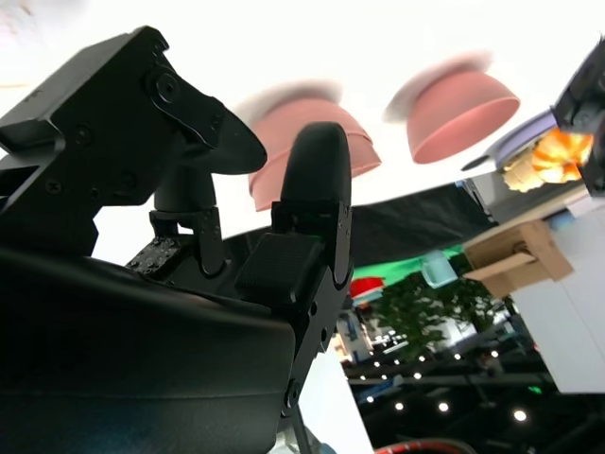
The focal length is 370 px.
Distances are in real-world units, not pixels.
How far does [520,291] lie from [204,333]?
2762 mm

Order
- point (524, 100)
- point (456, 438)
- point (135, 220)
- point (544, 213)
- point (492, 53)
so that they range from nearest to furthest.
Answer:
point (492, 53) → point (135, 220) → point (524, 100) → point (544, 213) → point (456, 438)

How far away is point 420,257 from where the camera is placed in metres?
1.019

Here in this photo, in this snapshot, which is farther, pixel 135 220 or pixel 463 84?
pixel 135 220

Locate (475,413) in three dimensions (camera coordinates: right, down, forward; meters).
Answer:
(2.326, 2.518, 5.048)

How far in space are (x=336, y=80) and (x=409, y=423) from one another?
6.356 m

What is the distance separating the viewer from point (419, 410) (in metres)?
5.621

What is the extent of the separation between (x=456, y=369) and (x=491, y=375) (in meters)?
0.478

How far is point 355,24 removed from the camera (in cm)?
27.8

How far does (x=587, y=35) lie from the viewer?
1.421 ft

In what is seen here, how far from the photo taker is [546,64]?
1.530 feet

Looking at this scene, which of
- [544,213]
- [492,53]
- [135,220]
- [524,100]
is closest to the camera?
[492,53]

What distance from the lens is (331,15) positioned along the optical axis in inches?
10.32

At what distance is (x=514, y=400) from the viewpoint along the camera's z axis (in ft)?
15.526

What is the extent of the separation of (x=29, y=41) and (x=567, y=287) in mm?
2658

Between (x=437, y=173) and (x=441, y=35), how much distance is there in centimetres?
42.8

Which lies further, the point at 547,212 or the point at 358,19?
the point at 547,212

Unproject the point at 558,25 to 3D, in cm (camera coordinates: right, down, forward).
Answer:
(26.6, -21.5, 38.6)

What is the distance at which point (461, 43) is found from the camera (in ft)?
1.159

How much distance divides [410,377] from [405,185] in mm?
5718

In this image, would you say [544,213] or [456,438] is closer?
[544,213]

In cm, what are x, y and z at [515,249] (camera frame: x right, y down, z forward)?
(115.3, 10.7, 202.7)

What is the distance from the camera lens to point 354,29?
283 millimetres
